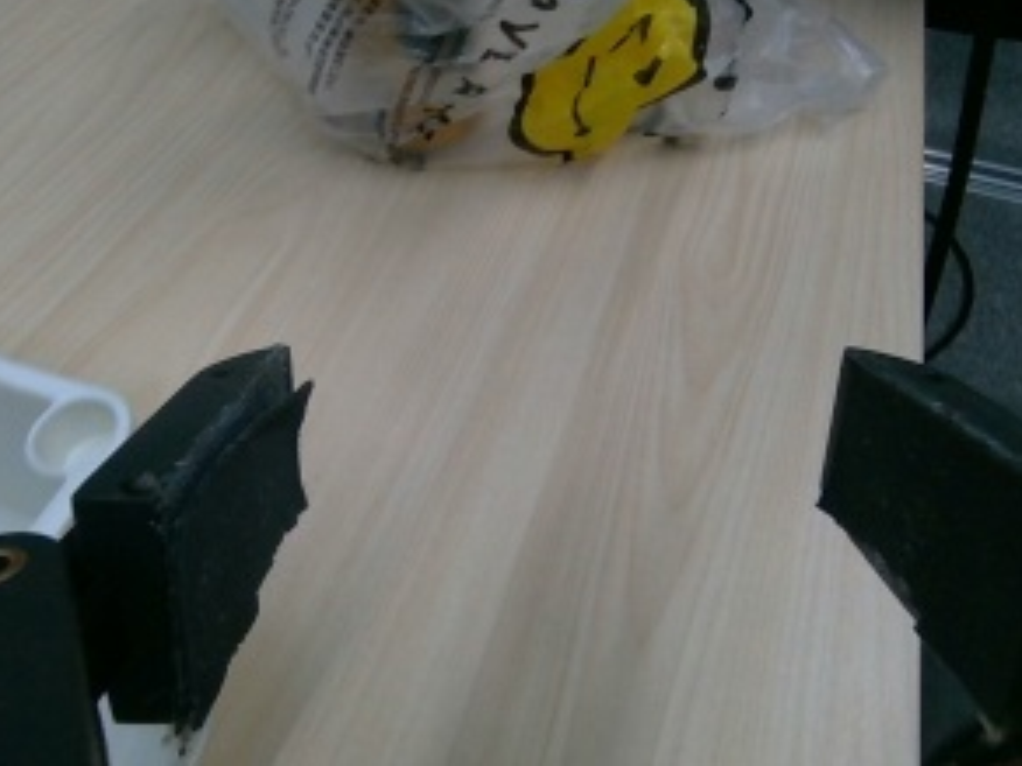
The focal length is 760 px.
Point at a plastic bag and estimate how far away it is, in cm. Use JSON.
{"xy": [477, 43], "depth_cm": 24.6}
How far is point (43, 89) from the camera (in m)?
0.351
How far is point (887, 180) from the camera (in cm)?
30.6
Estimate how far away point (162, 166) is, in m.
0.315
